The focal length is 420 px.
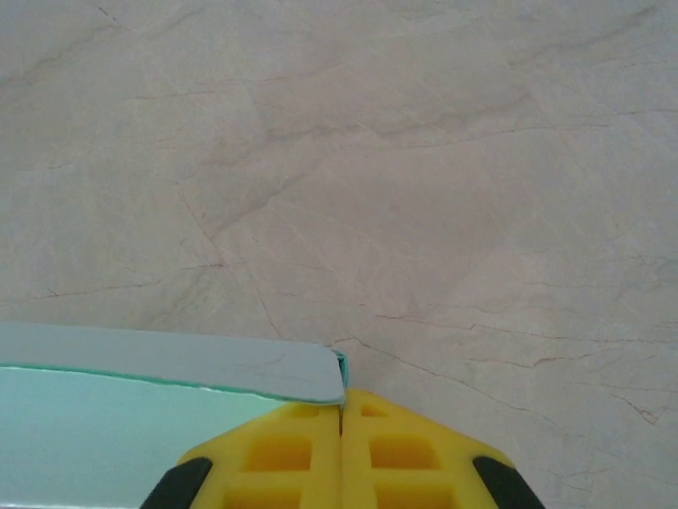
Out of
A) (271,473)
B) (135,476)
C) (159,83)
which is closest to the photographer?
(271,473)

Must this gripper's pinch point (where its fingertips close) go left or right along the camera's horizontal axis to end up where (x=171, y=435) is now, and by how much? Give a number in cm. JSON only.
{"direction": "left", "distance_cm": 4.1}

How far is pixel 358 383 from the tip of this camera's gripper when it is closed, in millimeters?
121

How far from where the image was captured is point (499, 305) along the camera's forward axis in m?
0.213

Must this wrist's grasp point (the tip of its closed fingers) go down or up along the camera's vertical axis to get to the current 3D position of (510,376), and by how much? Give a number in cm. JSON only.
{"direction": "down", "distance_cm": 2.5}

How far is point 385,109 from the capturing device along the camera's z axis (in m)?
0.245

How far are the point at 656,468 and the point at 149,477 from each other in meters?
0.217

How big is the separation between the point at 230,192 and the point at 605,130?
8.47 inches

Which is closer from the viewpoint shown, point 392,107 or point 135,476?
point 135,476

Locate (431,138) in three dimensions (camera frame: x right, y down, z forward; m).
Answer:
(0.056, -0.068, 0.239)

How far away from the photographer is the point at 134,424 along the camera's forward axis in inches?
3.89

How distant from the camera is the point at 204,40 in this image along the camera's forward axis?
267 millimetres

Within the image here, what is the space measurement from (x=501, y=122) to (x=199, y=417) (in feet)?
0.728

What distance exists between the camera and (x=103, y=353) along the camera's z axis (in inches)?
3.81

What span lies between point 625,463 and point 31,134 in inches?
14.81

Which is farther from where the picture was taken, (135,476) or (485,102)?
(485,102)

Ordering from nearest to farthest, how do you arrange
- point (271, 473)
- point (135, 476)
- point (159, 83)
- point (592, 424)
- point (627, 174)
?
point (271, 473) → point (135, 476) → point (592, 424) → point (627, 174) → point (159, 83)

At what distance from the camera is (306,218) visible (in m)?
0.233

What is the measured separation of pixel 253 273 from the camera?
0.746ft

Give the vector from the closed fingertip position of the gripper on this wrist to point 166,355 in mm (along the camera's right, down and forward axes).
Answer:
(-41, -11, 6)

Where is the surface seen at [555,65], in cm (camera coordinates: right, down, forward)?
(13.1, -11.3, 24.4)

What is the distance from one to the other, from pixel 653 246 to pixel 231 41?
27.2 centimetres

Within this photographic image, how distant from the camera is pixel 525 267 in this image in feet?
0.711

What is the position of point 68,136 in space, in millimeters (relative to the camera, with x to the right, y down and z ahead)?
(-166, -75, 258)

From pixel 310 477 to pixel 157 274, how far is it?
0.649 feet

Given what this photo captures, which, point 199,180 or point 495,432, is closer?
point 495,432

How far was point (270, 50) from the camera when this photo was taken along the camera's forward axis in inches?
10.31
